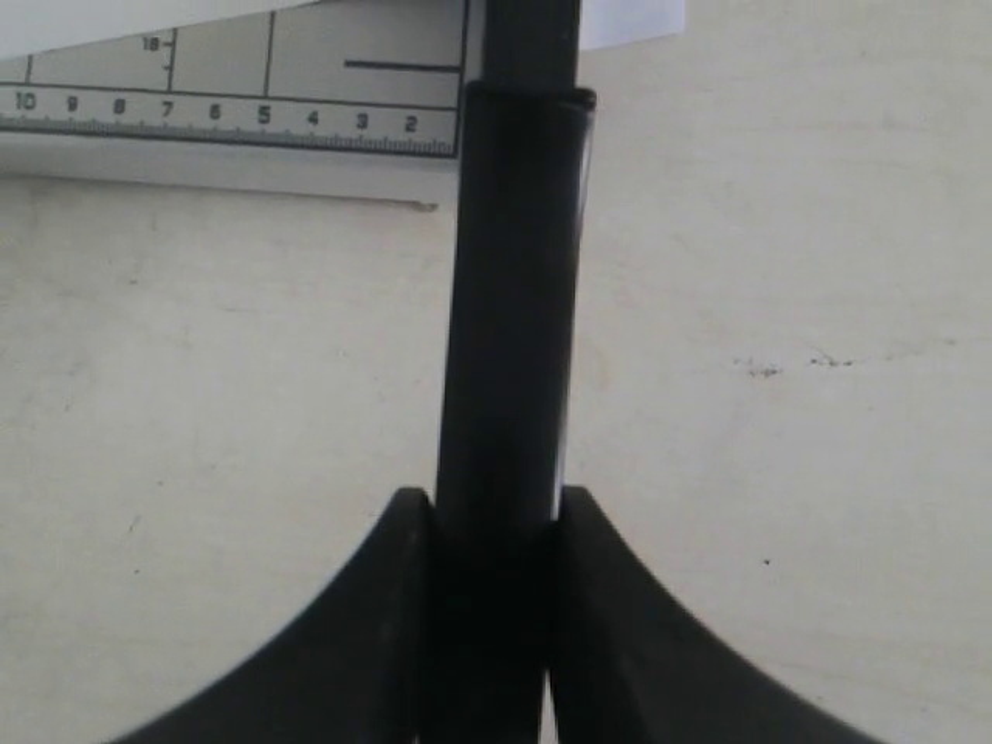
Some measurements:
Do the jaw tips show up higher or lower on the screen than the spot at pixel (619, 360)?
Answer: In the image, the jaw tips appear lower than the spot at pixel (619, 360).
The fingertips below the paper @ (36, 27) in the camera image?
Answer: Yes.
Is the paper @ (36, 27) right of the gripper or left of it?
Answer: The answer is left.
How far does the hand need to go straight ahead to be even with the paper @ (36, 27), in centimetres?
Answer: 7.3 centimetres in the pointing direction.
